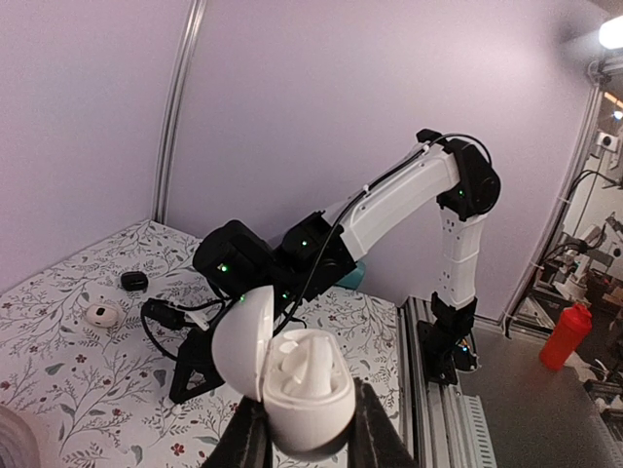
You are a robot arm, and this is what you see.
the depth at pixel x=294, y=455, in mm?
About 78 mm
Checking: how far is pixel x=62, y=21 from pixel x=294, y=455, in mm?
About 653 mm
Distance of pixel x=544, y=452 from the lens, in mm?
About 383 mm
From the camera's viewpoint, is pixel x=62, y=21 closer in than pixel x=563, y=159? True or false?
True
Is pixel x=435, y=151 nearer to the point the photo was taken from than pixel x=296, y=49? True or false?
True
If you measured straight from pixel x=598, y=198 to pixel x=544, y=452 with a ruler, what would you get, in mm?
About 727 mm
